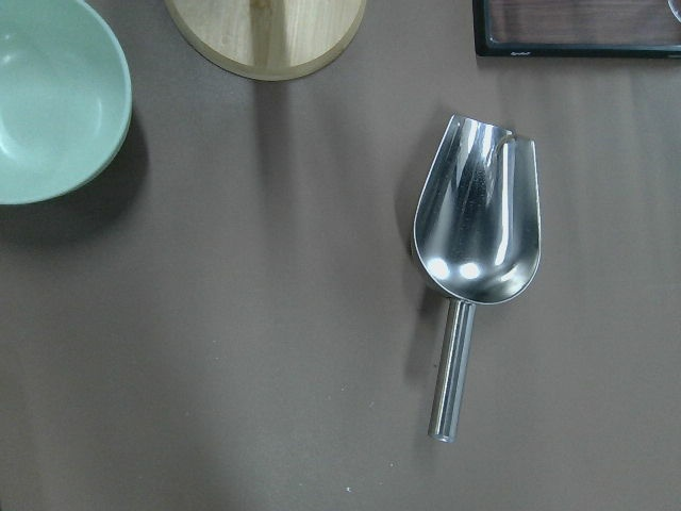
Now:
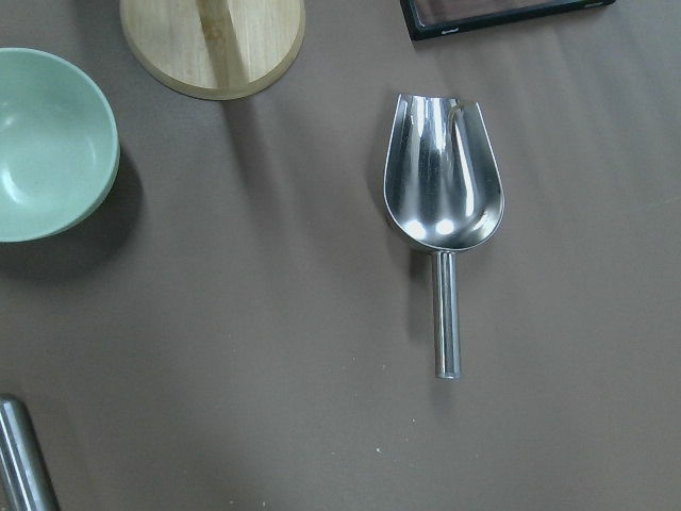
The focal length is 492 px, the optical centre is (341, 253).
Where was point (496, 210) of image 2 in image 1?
[528, 265]
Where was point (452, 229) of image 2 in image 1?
[477, 274]
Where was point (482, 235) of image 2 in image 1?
[508, 290]
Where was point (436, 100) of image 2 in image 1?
[489, 127]
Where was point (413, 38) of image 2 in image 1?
[478, 53]
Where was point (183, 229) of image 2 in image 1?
[186, 215]
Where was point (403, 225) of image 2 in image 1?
[427, 261]
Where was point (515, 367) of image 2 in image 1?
[508, 429]
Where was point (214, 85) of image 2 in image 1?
[250, 61]
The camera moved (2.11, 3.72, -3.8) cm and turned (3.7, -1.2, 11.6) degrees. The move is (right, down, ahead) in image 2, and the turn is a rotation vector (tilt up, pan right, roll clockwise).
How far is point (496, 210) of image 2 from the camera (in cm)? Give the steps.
Same point in image 1: (528, 265)
Lens distortion: small
Corrected for the turn = (528, 265) rotated by (-3.7, 1.2, -11.6) degrees = (542, 258)
Shift in y = 258 - 210 = 48 px
Pixels from centre = 258 - 253 = 5 px
Depth = (focal length × move down - pixels from centre × move ahead) / shift = (492 × 3.72 - 5 × (-3.8)) / 48 = (1830.24 - (-19)) / 48 = 1849.24 / 48 = 38.5 cm
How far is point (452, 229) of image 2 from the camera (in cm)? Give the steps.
Same point in image 1: (477, 274)
Lens distortion: small
Corrected for the turn = (477, 274) rotated by (-3.7, 1.2, -11.6) degrees = (493, 277)
Shift in y = 277 - 229 = 48 px
Pixels from centre = 277 - 253 = 24 px
Depth = (focal length × move down - pixels from centre × move ahead) / shift = (492 × 3.72 - 24 × (-3.8)) / 48 = (1830.24 - (-91.2)) / 48 = 1921.44 / 48 = 40.0 cm
